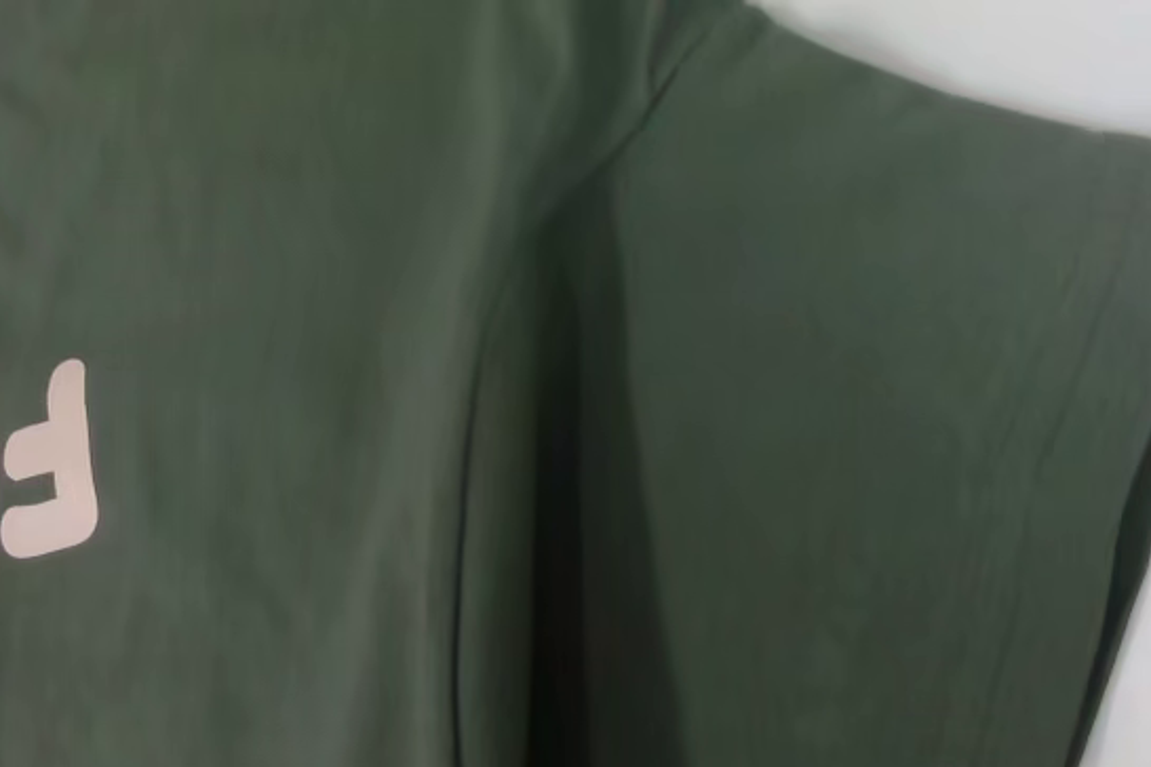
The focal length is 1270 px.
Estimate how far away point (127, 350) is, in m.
0.317
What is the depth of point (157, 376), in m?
0.310
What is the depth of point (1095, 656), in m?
0.200
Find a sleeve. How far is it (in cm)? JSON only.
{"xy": [873, 357], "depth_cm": 22.3}
